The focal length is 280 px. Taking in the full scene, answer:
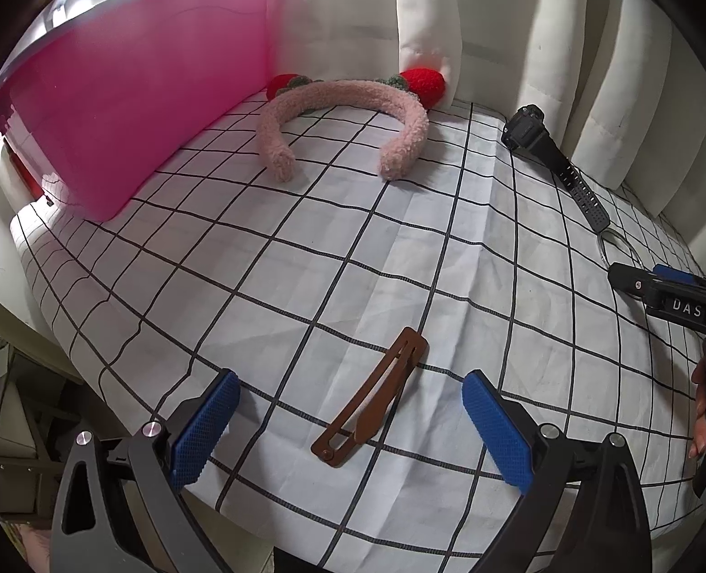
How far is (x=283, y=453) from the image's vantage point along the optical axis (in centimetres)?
9.5

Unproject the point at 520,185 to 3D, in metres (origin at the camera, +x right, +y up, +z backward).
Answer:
(0.139, 0.086, -0.192)

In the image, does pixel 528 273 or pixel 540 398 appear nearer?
pixel 540 398

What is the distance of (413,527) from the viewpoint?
0.077 metres

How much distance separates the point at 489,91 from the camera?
26.9 cm

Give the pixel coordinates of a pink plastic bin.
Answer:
[124,108]

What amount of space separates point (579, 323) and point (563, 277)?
0.033m

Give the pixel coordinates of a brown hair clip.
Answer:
(374, 394)

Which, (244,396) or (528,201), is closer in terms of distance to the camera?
(244,396)

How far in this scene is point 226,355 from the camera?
0.387 feet

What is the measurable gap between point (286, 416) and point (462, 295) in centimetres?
10.1

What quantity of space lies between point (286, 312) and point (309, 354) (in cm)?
2.4

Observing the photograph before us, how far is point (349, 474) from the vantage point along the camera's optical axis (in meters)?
0.091

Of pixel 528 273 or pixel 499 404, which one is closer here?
pixel 499 404

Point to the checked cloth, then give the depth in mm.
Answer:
(306,262), 147 mm

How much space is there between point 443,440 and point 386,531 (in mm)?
45

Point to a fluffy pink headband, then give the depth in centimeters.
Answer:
(341, 93), 23.8 centimeters

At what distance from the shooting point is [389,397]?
0.353ft

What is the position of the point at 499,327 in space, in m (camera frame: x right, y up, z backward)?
(0.074, -0.020, -0.126)

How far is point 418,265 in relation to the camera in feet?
0.476

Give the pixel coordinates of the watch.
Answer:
(551, 158)

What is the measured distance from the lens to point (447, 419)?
0.103 metres
